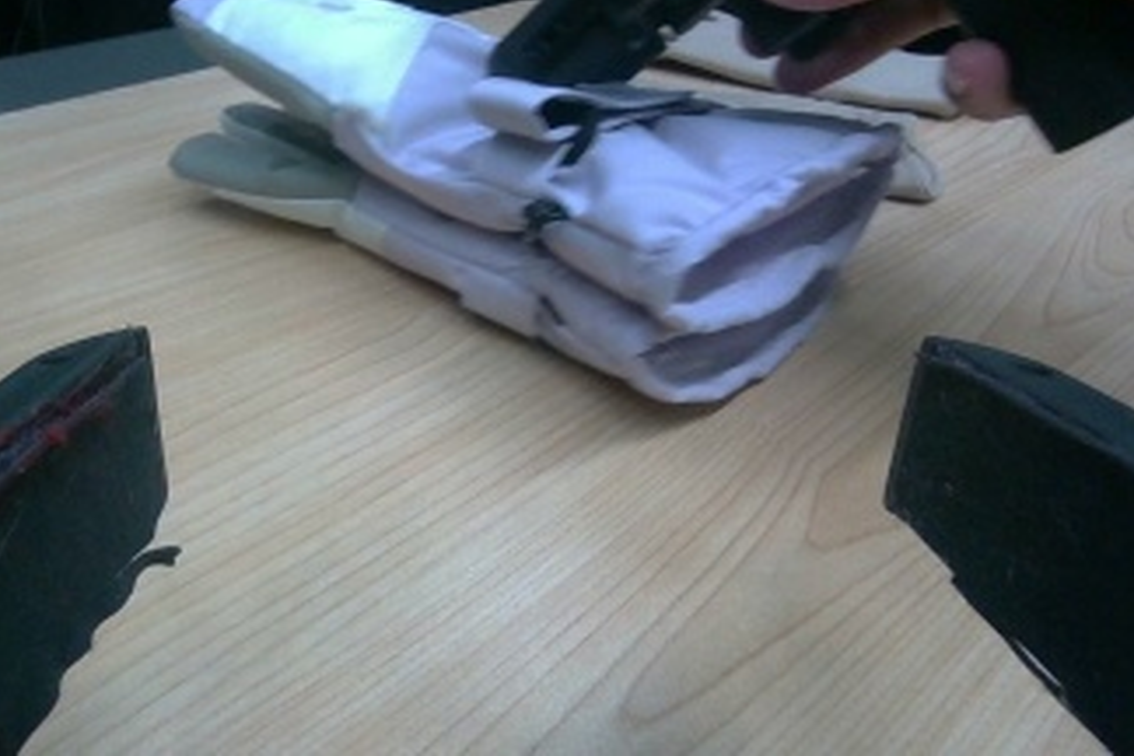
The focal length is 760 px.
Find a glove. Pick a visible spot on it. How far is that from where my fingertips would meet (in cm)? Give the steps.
Where the fingertips would meet: pixel (519, 386), depth ≈ 11.4 cm
Glove: pixel (698, 204), depth ≈ 18.5 cm
Forward = object depth - fingertip depth = 18.5 - 11.4 = 7.1 cm
Right of the fingertips ≈ 5.0 cm
Down from the fingertips ≈ -4.0 cm
Distance = √(forward² + right² + down²) = √(7.1² + 5.0² + (-4.0)²) = 9.6 cm
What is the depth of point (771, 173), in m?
0.193
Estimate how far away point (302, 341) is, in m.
0.234
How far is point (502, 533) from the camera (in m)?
0.168
